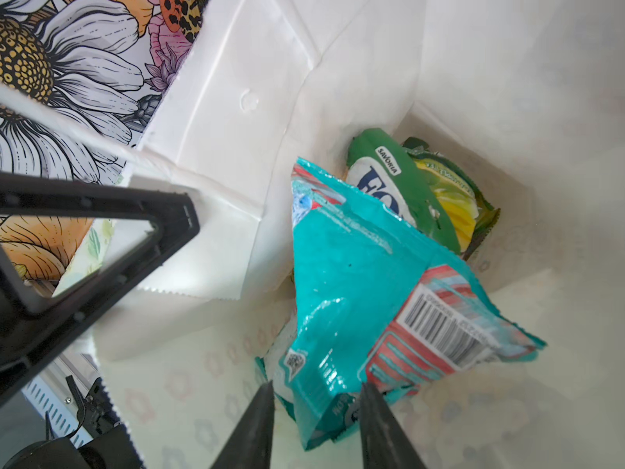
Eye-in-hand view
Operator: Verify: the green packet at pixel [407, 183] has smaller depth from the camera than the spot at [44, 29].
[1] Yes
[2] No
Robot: [1]
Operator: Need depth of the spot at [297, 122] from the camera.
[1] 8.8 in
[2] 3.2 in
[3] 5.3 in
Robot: [3]
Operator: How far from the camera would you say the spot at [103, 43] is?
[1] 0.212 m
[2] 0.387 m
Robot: [2]
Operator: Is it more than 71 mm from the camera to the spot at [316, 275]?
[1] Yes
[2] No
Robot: [1]
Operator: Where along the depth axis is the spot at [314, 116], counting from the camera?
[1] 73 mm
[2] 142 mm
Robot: [2]
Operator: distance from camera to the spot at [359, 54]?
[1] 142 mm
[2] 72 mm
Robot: [1]
